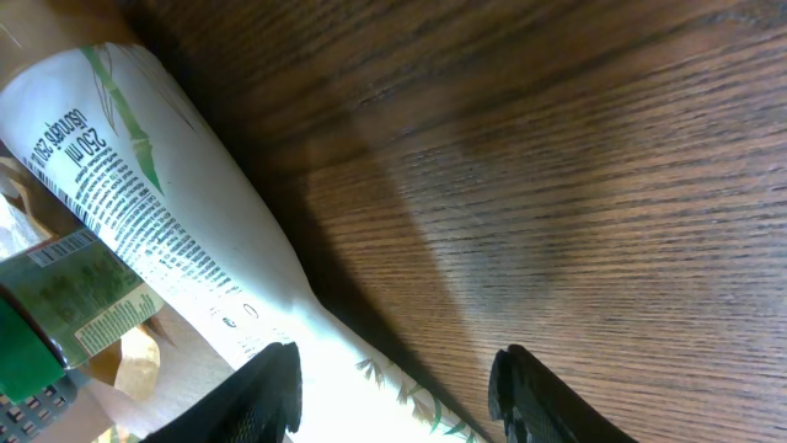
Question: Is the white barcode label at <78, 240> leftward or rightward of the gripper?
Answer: Left.

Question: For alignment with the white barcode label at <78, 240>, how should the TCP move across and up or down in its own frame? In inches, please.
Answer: Left 6.7 in, down 1.1 in.

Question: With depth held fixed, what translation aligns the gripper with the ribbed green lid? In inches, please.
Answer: Left 6.7 in, down 2.8 in.

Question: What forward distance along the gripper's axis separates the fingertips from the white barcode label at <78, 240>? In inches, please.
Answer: 4.6 in.

